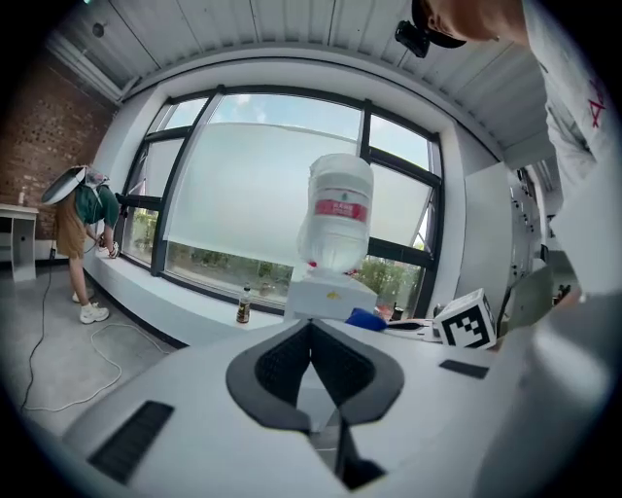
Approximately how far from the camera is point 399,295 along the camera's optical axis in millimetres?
1279

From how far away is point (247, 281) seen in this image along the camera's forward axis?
1.16m

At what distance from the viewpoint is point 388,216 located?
1.26 m

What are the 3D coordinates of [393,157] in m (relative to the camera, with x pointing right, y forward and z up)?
(0.775, 1.152, 0.863)

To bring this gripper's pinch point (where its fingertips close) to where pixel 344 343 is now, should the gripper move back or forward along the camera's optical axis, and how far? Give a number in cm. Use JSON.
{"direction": "back", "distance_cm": 3.8}

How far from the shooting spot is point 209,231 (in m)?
1.14

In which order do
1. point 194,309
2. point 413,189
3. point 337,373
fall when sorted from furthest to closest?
point 413,189 > point 194,309 > point 337,373

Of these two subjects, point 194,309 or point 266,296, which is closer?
point 194,309

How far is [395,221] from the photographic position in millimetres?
1268

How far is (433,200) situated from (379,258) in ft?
2.94

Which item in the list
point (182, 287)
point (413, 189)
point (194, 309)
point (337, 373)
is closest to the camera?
point (337, 373)

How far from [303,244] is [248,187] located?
3.070ft

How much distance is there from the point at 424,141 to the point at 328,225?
6.315 feet

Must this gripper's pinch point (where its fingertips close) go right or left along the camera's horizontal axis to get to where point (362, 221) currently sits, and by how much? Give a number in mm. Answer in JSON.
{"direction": "right", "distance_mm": 179}

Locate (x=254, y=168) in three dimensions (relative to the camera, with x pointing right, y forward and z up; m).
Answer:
(-0.498, 1.145, 0.695)

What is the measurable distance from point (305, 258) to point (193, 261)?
1.22 m

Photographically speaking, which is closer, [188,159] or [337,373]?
[337,373]

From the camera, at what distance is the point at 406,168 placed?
1.17 metres

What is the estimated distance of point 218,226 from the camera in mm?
1140

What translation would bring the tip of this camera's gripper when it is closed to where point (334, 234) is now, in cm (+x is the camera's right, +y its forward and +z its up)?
(7.3, 38.8, 9.9)

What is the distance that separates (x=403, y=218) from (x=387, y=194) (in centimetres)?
28.8

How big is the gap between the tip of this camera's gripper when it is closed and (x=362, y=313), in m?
0.17

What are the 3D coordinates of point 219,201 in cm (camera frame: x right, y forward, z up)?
(-80.7, 113.5, 40.8)

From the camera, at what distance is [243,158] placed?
1.14m

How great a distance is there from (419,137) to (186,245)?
2.77 metres

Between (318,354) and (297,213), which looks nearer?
(318,354)

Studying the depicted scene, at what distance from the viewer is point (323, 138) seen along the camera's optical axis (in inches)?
46.03
